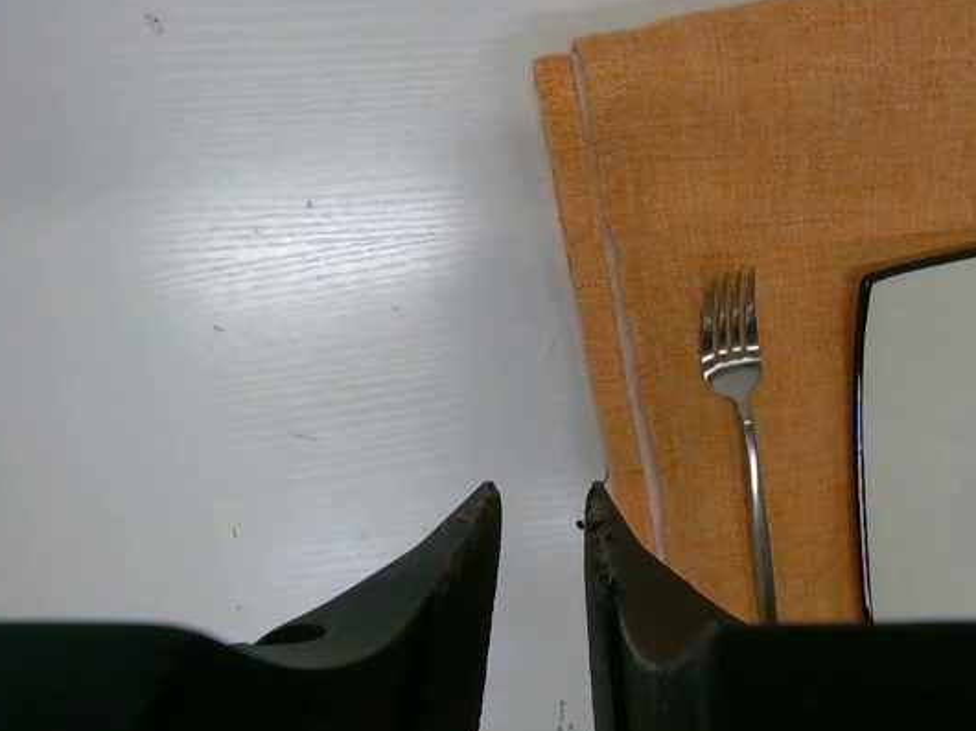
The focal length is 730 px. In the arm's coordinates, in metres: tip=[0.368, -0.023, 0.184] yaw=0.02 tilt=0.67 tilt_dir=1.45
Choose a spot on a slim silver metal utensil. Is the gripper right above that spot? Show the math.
Slim silver metal utensil: pixel (733, 358)
Going straight down, the gripper lands at: (512, 365)
Offset right in the picture ≈ 0.096 m
Offset up in the picture ≈ 0.004 m
Picture right, in the arm's axes = (cos(yaw), sin(yaw)) = (cos(0.02), sin(0.02)) = (1.000, 0.020)
Picture up, in the arm's axes = (-sin(yaw), cos(yaw)) = (-0.020, 1.000)
Move = offset right × picture right + offset up × picture up = 0.096 × (1.000, 0.020) + 0.004 × (-0.020, 1.000) = (0.096, 0.006) m
New position = tip + move = (0.368, -0.023) + (0.096, 0.006) = (0.464, -0.017) m
Distance to move = √(0.096² + 0.006²) = 0.096 m
Lined up (within 0.02 m)? 0.096 ≥ 0.02, so no
